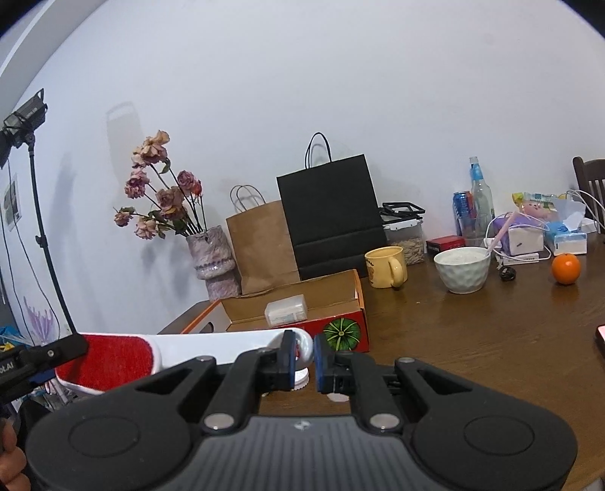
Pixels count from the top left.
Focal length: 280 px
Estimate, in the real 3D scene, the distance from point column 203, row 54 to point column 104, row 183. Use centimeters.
about 69.0 centimeters
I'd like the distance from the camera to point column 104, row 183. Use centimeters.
about 96.7 centimeters
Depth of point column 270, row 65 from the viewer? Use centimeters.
about 73.5 centimeters
